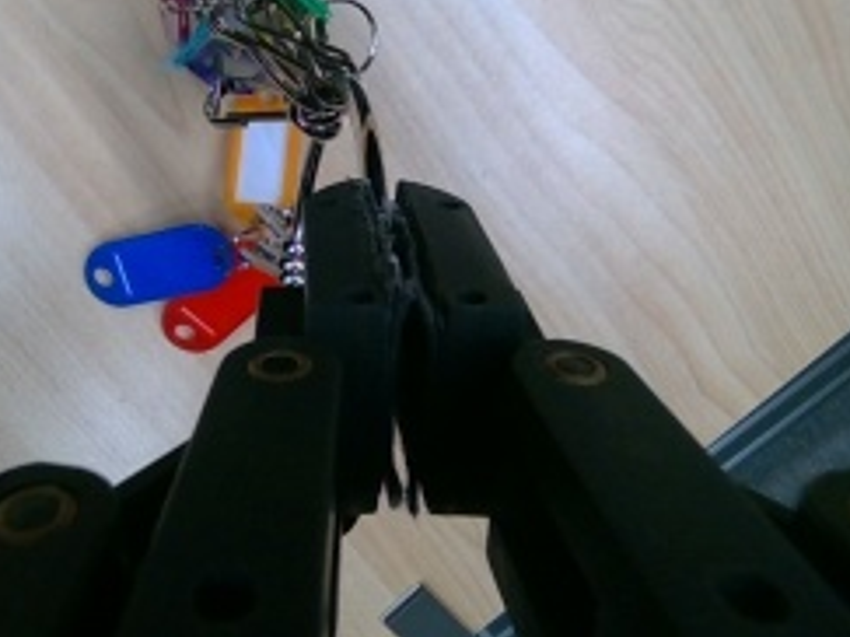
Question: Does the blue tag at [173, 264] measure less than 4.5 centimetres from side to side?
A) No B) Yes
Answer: B

